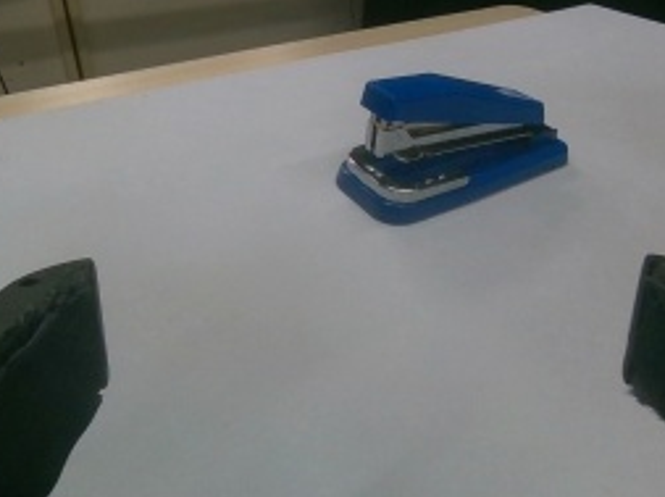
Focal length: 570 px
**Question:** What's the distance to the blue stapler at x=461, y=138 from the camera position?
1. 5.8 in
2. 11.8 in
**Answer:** 2. 11.8 in

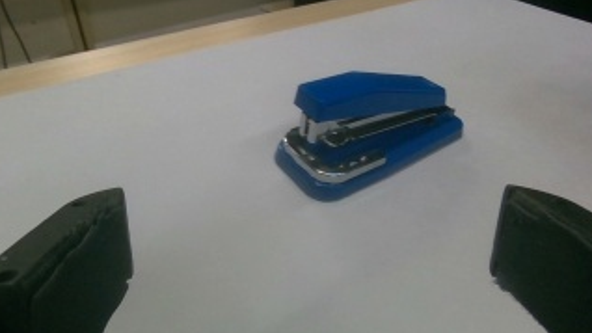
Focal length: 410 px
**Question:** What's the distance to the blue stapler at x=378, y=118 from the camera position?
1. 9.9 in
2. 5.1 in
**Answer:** 1. 9.9 in

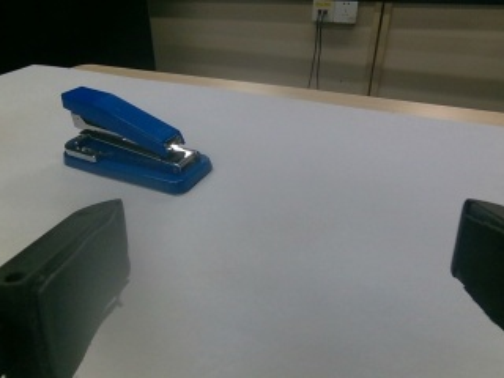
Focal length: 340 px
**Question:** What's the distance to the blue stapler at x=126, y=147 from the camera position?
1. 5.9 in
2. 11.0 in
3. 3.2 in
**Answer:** 2. 11.0 in

